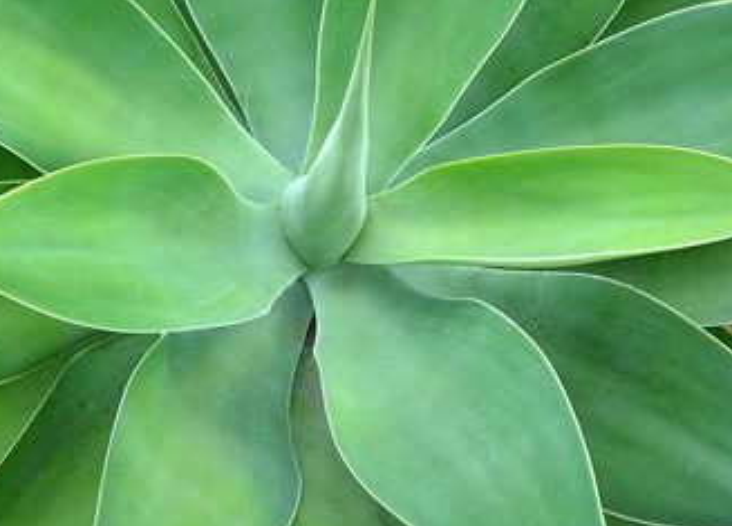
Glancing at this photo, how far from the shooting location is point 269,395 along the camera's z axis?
2.36ft

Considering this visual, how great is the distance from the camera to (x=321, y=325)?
0.73 meters

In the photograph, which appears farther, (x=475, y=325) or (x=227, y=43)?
(x=227, y=43)

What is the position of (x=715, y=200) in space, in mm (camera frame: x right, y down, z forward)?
(228, -41, 595)

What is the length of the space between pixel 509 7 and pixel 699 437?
0.36 m

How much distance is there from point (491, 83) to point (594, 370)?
0.29 m

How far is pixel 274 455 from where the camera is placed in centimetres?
68

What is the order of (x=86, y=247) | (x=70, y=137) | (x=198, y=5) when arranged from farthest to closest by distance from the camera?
(x=198, y=5) > (x=70, y=137) > (x=86, y=247)

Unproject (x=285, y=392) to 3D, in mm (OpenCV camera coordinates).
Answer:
(-63, 101, 731)

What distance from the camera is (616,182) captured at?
633mm

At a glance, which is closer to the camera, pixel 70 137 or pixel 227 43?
pixel 70 137

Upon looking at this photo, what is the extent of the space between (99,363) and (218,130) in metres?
0.21

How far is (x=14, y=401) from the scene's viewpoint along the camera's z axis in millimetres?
765

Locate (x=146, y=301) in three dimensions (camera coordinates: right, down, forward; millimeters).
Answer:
(-144, 24, 603)

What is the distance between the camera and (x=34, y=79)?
65cm

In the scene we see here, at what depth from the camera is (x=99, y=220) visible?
1.92 ft

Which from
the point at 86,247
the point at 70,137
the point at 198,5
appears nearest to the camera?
the point at 86,247

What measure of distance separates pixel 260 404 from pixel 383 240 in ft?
0.52

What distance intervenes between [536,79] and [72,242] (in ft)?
1.28

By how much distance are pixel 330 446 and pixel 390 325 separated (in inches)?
4.3

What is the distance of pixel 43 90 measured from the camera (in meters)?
0.65

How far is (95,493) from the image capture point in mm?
710
